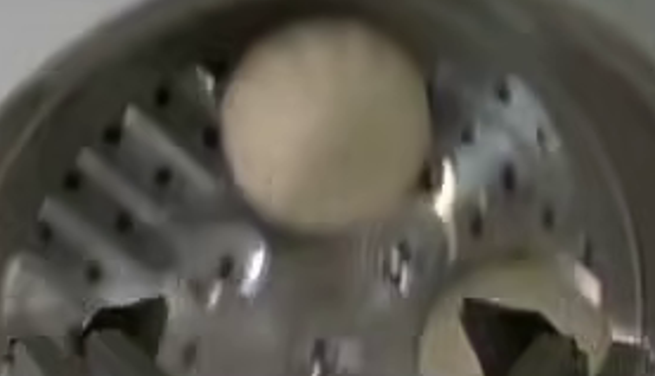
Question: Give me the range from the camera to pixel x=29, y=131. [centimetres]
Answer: 26.3

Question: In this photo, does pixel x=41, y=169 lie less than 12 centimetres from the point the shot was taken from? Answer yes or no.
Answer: No

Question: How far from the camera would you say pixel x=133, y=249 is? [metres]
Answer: 0.295

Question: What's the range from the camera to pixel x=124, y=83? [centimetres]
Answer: 27.9

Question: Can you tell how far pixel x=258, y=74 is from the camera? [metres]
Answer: 0.283

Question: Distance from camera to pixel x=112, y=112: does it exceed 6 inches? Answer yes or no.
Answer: Yes

